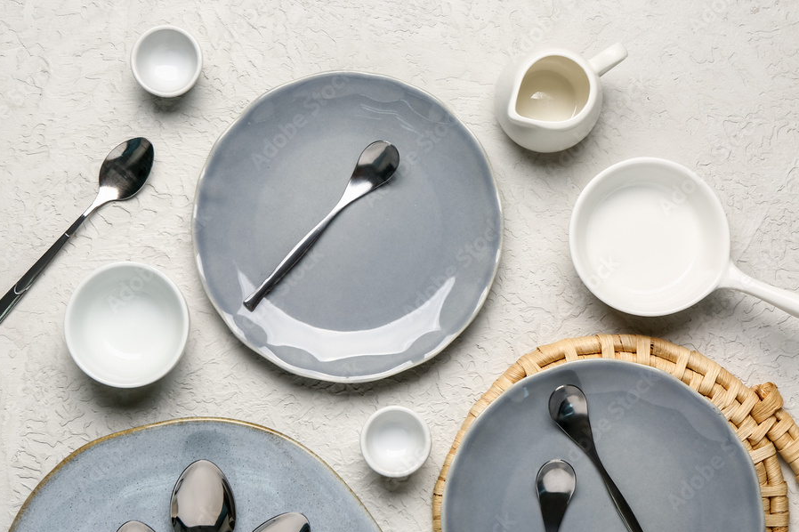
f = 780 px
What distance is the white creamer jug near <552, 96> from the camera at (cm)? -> 54 centimetres.
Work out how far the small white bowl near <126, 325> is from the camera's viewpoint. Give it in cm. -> 52 centimetres.
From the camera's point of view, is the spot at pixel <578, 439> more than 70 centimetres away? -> No.
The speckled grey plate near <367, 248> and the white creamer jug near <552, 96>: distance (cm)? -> 17 centimetres.
